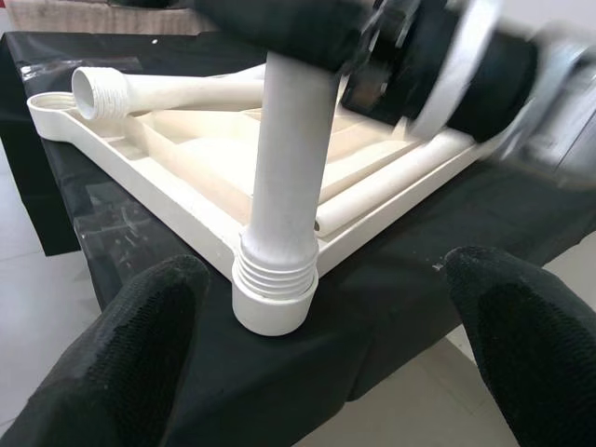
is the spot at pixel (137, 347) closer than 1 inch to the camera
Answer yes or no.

No.

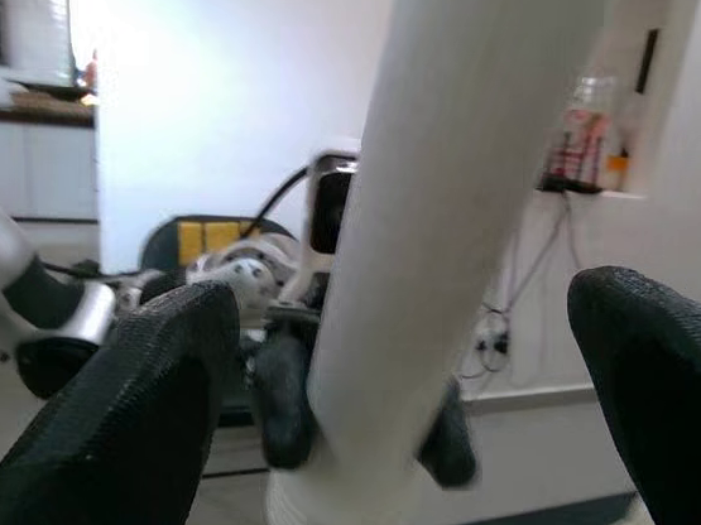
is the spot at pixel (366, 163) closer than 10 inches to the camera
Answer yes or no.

Yes.

